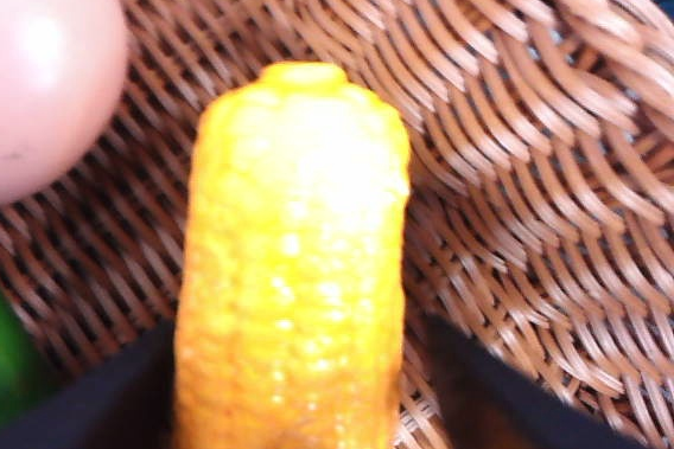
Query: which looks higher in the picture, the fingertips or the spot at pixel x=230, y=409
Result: In the picture, the fingertips appear higher than the spot at pixel x=230, y=409.
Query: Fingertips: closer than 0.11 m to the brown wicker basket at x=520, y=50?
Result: Yep
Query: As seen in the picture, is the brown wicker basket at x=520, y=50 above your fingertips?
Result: Yep.
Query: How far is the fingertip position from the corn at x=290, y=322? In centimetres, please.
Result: The gap is 3.7 cm.
